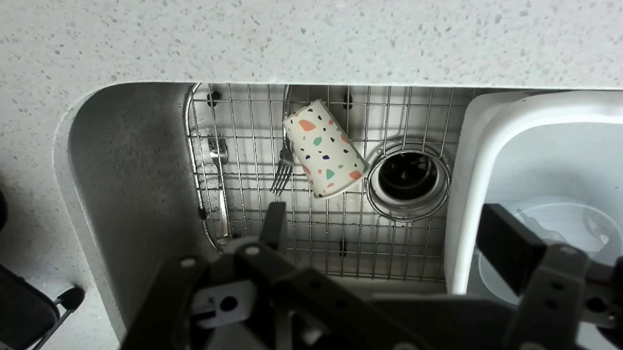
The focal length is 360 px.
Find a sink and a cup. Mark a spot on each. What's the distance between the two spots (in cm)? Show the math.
Sink: at (138, 160), depth ≈ 44.2 cm
Cup: at (325, 150), depth ≈ 43.6 cm
Offset across the image ≈ 23.1 cm
Depth offset = 44.2 - 43.6 = 0.6 cm
Straight-line distance = √(offset across the image² + depth offset²) = √(23.1² + 0.6²) = 23.1 cm
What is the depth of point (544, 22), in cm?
22.3
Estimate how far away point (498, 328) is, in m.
0.085
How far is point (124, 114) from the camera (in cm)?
39.7
